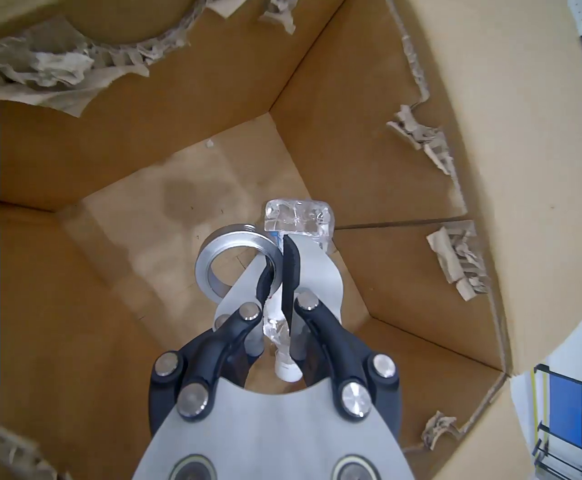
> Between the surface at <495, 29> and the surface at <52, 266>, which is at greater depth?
surface at <52, 266>
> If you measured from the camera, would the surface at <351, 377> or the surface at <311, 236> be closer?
surface at <351, 377>
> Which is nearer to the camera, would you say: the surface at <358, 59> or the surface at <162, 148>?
surface at <358, 59>
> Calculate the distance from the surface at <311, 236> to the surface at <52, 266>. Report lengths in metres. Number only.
0.192
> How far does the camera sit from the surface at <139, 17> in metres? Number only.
0.070
